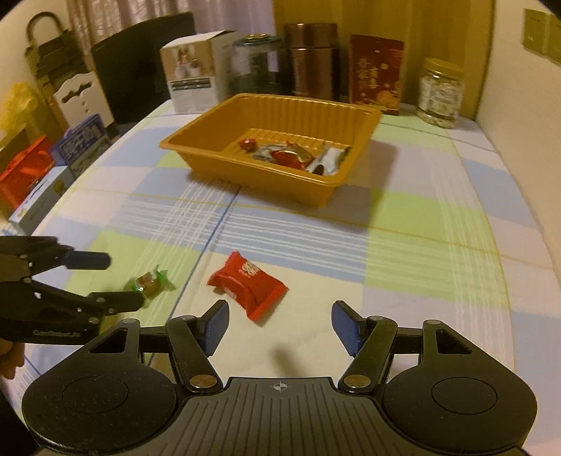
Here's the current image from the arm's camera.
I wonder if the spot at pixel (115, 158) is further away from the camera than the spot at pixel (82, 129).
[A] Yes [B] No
[B] No
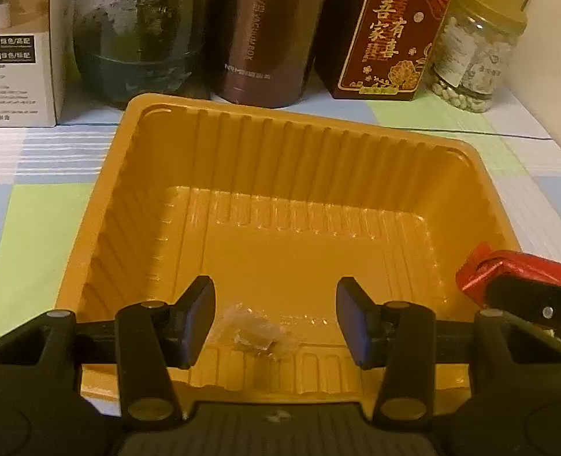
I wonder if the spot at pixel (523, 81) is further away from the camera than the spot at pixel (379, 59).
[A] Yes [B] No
[A] Yes
